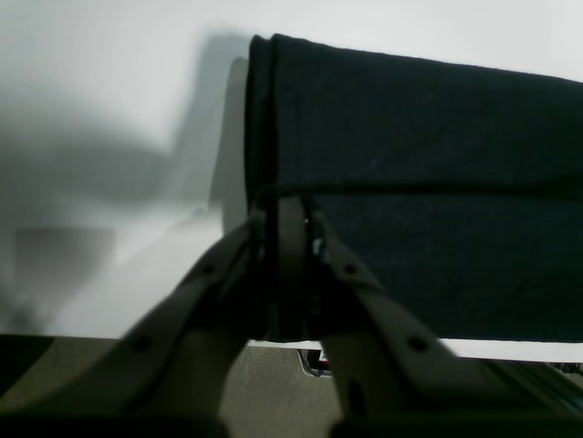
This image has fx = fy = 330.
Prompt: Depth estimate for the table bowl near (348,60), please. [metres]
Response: not visible

Prompt: what depth is the cloth near (463,152) at
[metres]
Response: 0.191

Prompt: depth of the point at (563,87)
[metres]
Response: 0.208

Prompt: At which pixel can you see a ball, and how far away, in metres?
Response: not visible

Prompt: I'm wondering how far the point at (177,95) is from the point at (568,175). [metres]
Response: 0.246

